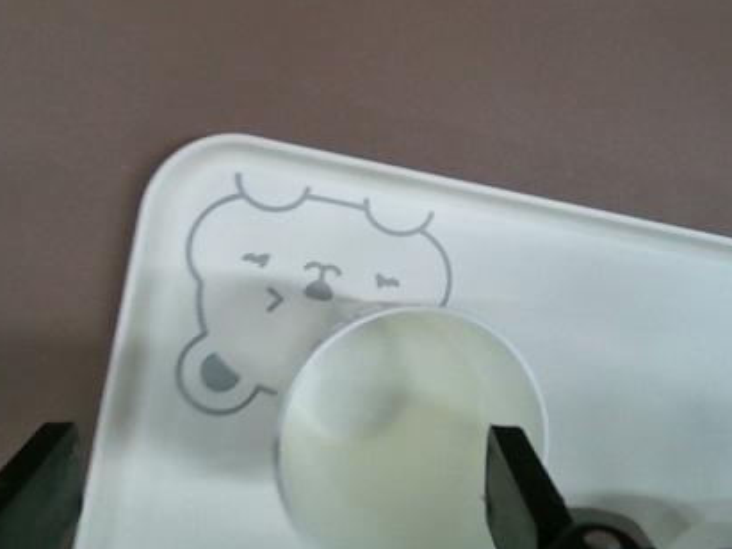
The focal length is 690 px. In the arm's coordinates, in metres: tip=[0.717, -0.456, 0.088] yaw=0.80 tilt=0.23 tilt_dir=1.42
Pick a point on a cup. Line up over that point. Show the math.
Cup: pixel (389, 409)
Where the gripper would land: (252, 379)
Error right in the image ~ 0.053 m
Error up in the image ~ -0.014 m
Image right, in the arm's axes = (cos(yaw), sin(yaw)) = (cos(0.80), sin(0.80)) = (0.697, 0.717)
Image up, in the arm's axes = (-sin(yaw), cos(yaw)) = (-0.717, 0.697)
Move = error right * image right + error up * image up = 0.053 * (0.697, 0.717) + (-0.014) * (-0.717, 0.697) = (0.047, 0.028) m
Target = tip + move = (0.717, -0.456) + (0.047, 0.028) = (0.764, -0.428) m
Length of the move = sqrt(0.047**2 + 0.028**2) = 0.055 m
Lined up already (within 0.02 m)? 0.055 >= 0.02, so no
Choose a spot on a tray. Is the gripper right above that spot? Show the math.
Tray: pixel (695, 359)
Where the gripper would land: (252, 379)
Error right in the image ~ 0.188 m
Error up in the image ~ -0.001 m
Image right, in the arm's axes = (cos(yaw), sin(yaw)) = (cos(0.80), sin(0.80)) = (0.697, 0.717)
Image up, in the arm's axes = (-sin(yaw), cos(yaw)) = (-0.717, 0.697)
Move = error right * image right + error up * image up = 0.188 * (0.697, 0.717) + (-0.001) * (-0.717, 0.697) = (0.132, 0.134) m
Target = tip + move = (0.717, -0.456) + (0.132, 0.134) = (0.849, -0.322) m
Length of the move = sqrt(0.132**2 + 0.134**2) = 0.188 m
Lined up (within 0.02 m)? 0.188 >= 0.02, so no
